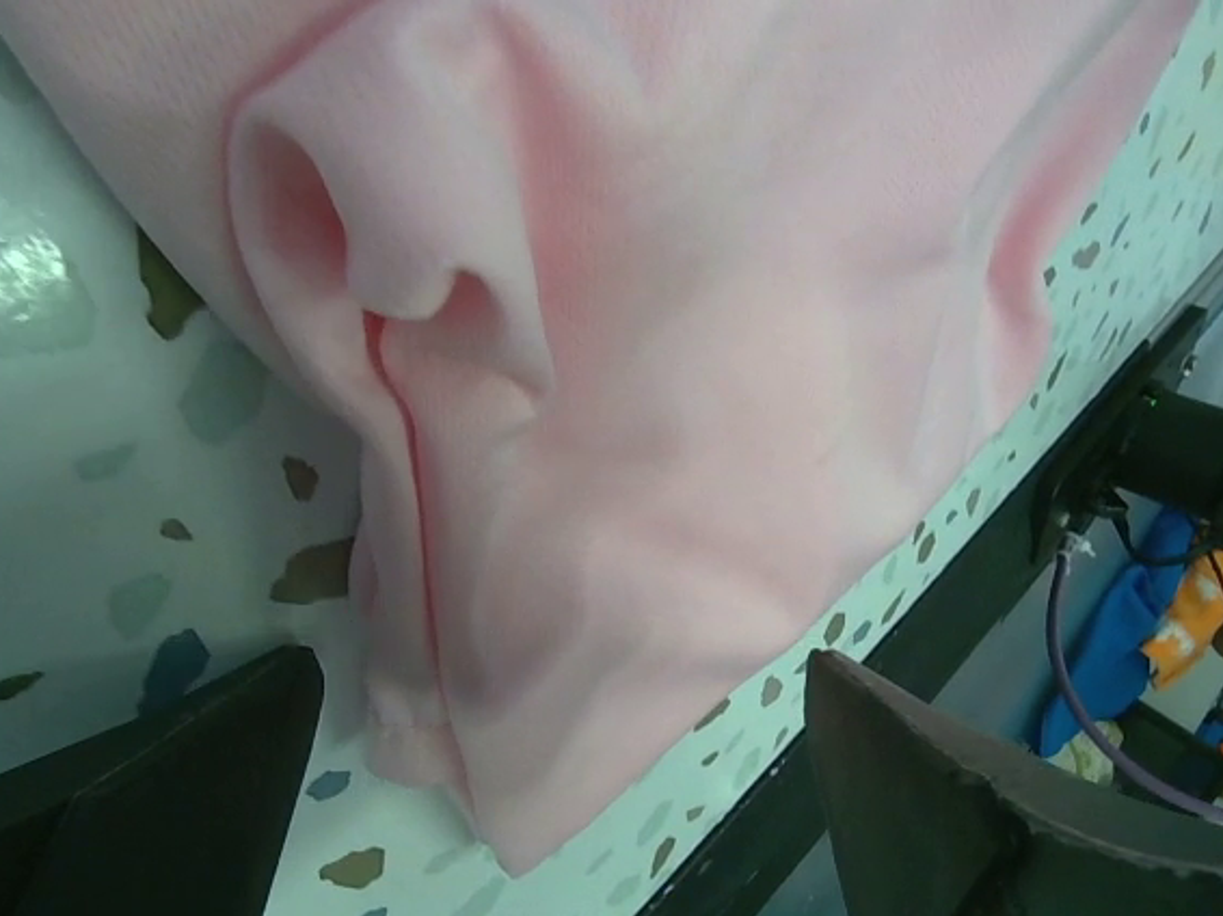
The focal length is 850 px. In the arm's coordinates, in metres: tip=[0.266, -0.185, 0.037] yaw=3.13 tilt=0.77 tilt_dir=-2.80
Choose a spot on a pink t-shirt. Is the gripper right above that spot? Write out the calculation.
Pink t-shirt: pixel (718, 322)
Where the gripper would land: (522, 636)
Gap right in the picture: about 0.049 m
Gap up in the picture: about 0.047 m
Picture right, in the arm's axes = (cos(yaw), sin(yaw)) = (cos(3.13), sin(3.13)) = (-1.000, 0.012)
Picture up, in the arm's axes = (-sin(yaw), cos(yaw)) = (-0.012, -1.000)
Move = gap right * picture right + gap up * picture up = 0.049 * (-1.000, 0.012) + 0.047 * (-0.012, -1.000) = (-0.050, -0.046) m
Target = tip + move = (0.266, -0.185) + (-0.050, -0.046) = (0.216, -0.231) m
Length of the move = sqrt((-0.050)^2 + (-0.046)^2) = 0.068 m
Lined up (within 0.02 m)? 0.068 >= 0.02, so no
